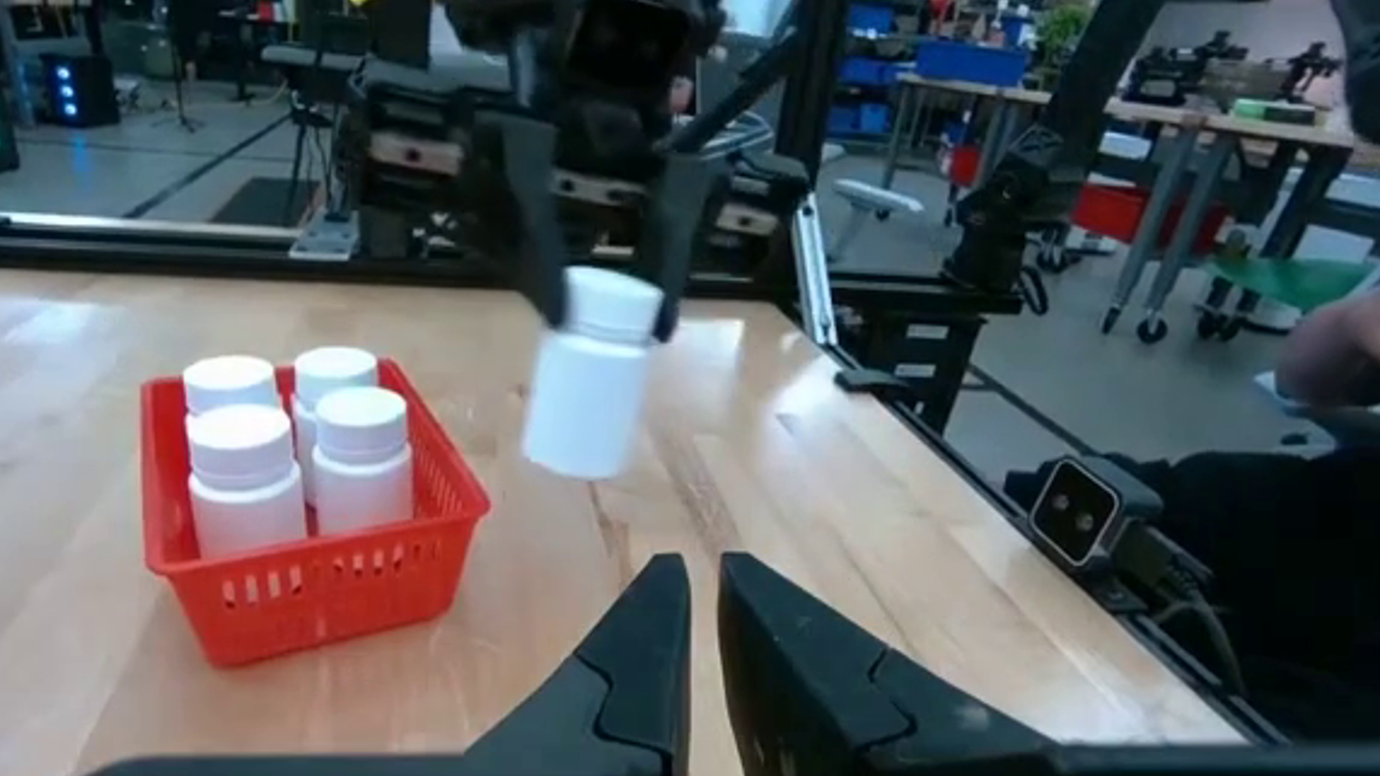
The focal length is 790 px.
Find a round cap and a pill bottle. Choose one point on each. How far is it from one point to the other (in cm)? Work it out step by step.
Round cap: pixel (363, 419), depth: about 30.3 cm
Pill bottle: pixel (595, 351), depth: about 26.6 cm
Gap in the image plane: about 9.4 cm
Depth gap = 30.3 - 26.6 = 3.7 cm
Distance = sqrt(gap in the image plane^2 + depth gap^2) = sqrt(9.4^2 + 3.7^2) = 10.1 cm
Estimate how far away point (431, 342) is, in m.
0.578
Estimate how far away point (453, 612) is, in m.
0.323
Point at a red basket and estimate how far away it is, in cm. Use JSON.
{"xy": [315, 591], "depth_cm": 27.8}
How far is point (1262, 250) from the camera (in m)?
3.381
